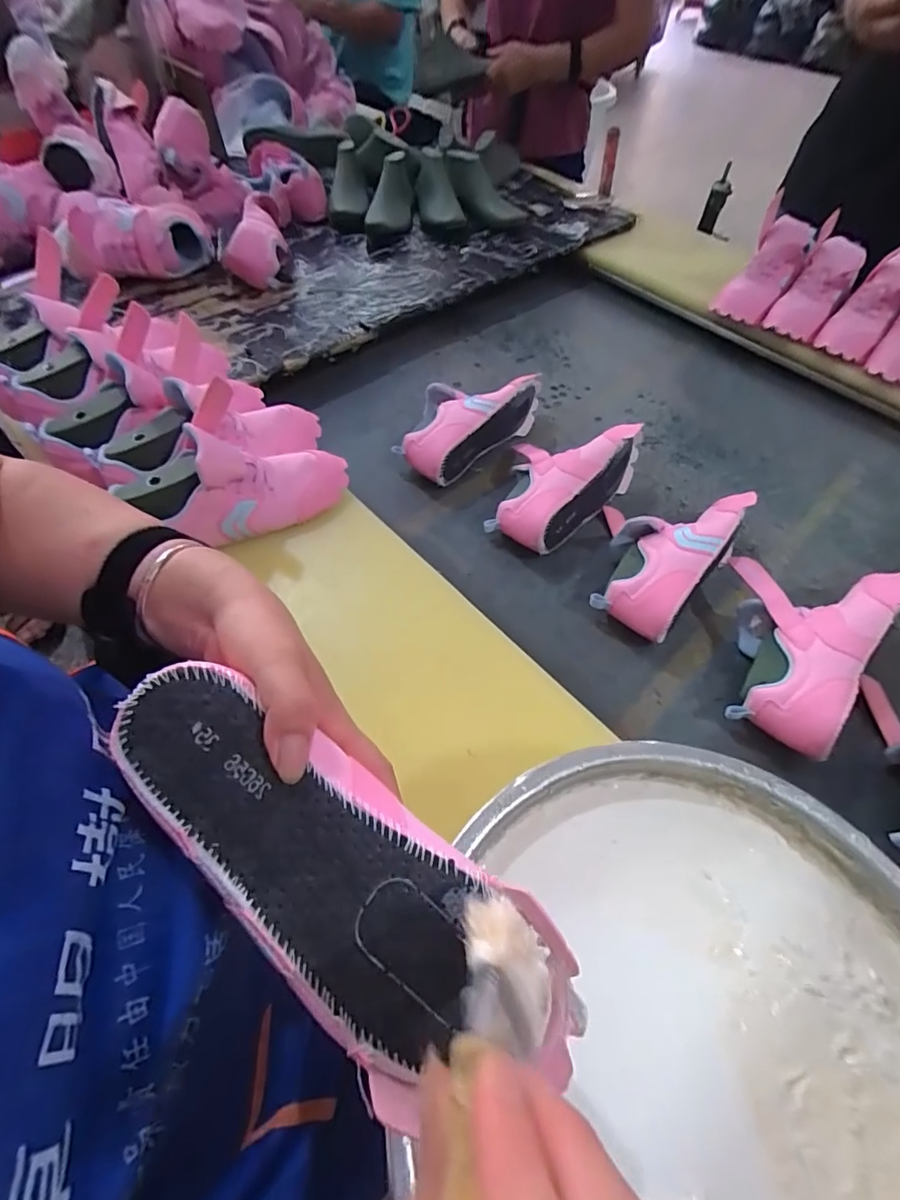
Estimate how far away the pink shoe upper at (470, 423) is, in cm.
73.2
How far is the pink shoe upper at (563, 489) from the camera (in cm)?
67.2
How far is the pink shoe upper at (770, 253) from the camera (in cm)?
86.6
